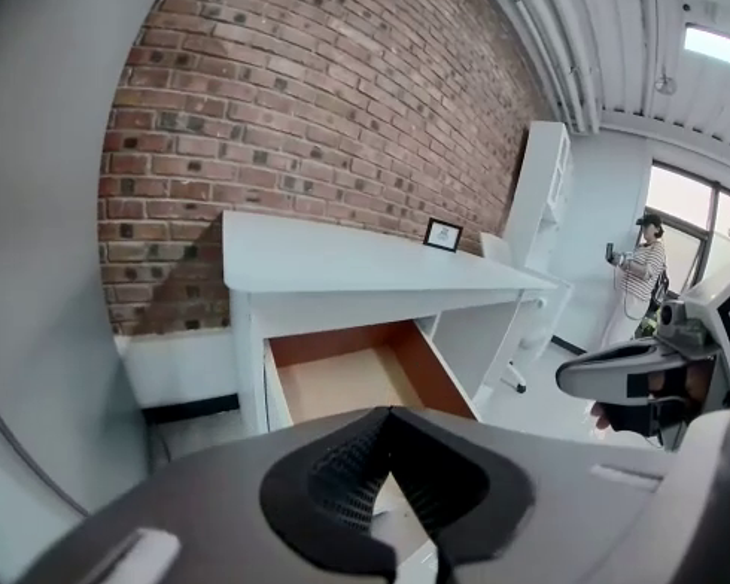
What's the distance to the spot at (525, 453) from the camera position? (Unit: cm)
5.3 centimeters
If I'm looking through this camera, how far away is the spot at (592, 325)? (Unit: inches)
74.5 inches
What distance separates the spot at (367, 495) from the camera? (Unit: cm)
8.1 centimeters
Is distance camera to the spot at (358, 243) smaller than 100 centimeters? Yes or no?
yes
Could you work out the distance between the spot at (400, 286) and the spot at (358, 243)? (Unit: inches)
9.0 inches
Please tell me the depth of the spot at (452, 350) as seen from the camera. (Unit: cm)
94.0 centimeters
